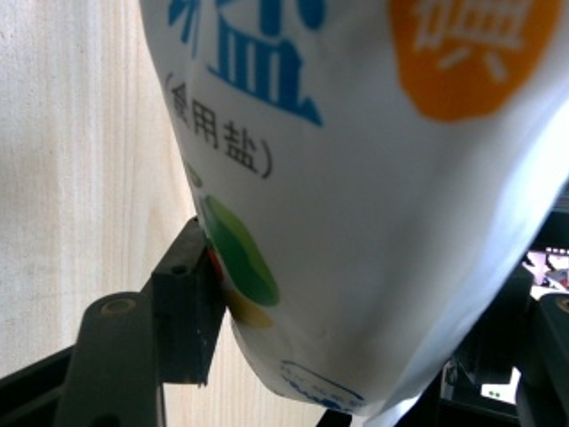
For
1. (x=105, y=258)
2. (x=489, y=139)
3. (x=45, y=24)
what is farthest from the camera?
(x=105, y=258)

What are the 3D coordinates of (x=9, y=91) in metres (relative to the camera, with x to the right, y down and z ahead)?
(-0.099, -0.044, 0.139)

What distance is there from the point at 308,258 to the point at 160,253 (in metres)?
0.17

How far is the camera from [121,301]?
7.1 centimetres

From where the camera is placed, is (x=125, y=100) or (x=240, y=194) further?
(x=125, y=100)

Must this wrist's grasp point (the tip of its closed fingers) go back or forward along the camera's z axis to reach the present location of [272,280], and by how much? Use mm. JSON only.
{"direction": "back", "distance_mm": 45}

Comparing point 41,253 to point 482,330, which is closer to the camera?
point 482,330

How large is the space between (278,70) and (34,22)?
0.14 metres

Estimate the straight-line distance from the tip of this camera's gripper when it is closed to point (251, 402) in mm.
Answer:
260

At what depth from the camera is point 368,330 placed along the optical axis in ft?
0.21

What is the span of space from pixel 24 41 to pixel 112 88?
39mm

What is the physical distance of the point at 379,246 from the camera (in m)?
0.05

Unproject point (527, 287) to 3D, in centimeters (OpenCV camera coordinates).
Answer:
(4.7, 1.4, 7.3)

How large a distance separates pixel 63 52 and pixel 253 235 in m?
0.14

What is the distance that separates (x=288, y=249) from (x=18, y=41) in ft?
0.47

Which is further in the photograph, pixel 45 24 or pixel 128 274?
pixel 128 274

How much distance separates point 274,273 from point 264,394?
0.31 m

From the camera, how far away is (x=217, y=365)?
271mm

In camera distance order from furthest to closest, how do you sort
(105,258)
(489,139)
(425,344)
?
1. (105,258)
2. (425,344)
3. (489,139)

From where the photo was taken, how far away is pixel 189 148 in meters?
0.06

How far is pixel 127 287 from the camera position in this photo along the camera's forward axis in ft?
0.63

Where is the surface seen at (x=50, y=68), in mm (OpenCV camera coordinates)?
(-91, -57, 151)

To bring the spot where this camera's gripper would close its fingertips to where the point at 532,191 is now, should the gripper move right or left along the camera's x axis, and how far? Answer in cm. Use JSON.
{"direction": "right", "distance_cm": 2.1}

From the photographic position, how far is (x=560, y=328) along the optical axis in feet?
0.21

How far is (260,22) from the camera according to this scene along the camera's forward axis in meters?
0.04

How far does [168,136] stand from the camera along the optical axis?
0.21m

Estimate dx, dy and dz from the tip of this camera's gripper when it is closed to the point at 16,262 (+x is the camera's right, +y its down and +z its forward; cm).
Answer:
(-11.2, 1.2, 3.4)
